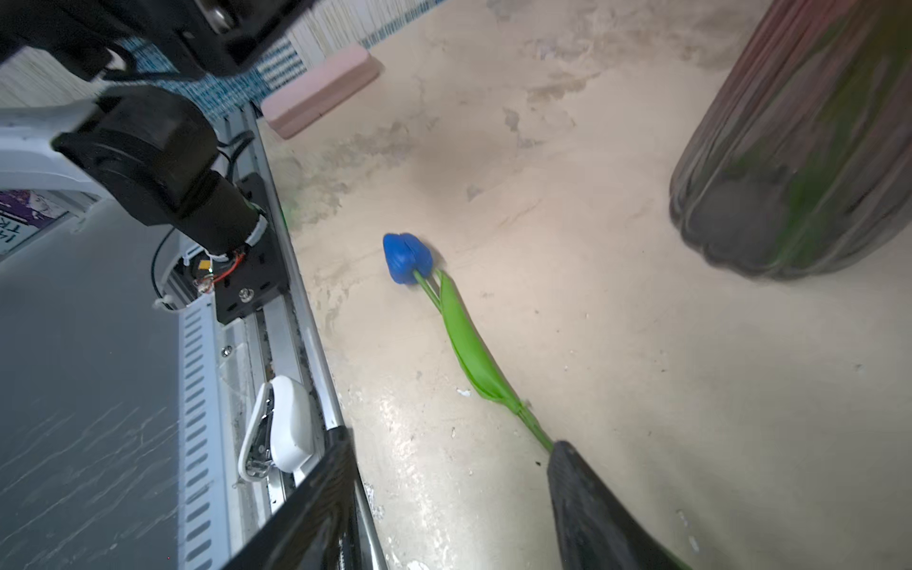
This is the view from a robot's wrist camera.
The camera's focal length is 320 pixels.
The blue tulip at x=410, y=258 is approximately 3.6cm in width.
